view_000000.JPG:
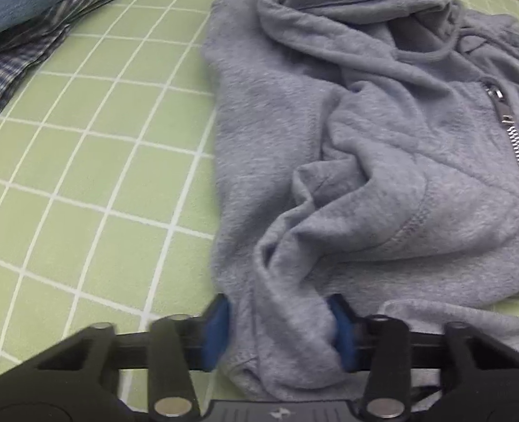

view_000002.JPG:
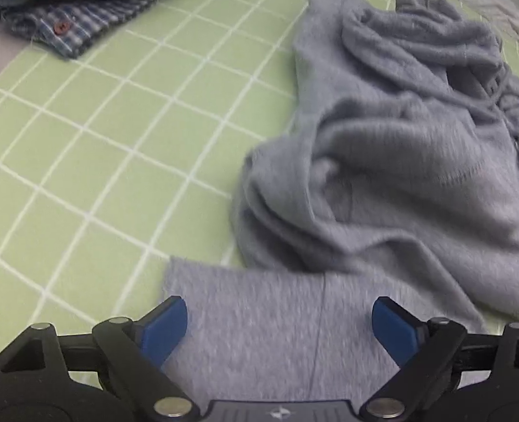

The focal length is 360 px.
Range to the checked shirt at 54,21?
211 millimetres
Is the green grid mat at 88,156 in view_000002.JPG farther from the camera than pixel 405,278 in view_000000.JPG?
yes
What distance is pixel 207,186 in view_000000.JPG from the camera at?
198 millimetres
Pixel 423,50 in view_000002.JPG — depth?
243 millimetres
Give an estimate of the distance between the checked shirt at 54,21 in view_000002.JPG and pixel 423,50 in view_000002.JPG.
284 millimetres
